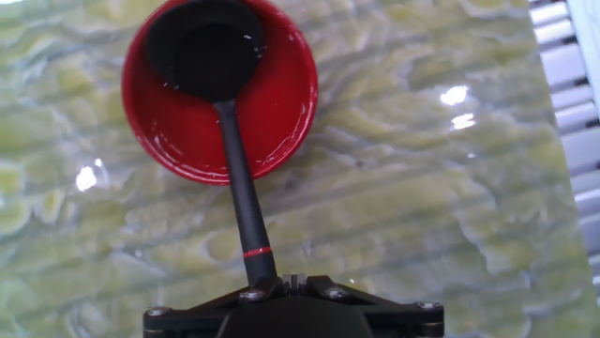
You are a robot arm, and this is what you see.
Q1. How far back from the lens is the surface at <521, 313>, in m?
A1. 0.408 m

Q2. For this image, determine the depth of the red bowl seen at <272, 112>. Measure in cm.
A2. 39.2 cm

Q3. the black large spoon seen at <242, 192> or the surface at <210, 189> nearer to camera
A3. the black large spoon seen at <242, 192>

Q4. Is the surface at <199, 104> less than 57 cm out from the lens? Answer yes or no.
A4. yes

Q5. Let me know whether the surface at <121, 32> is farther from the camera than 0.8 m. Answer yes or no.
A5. no

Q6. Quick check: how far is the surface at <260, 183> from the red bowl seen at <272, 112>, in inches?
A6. 2.7 in

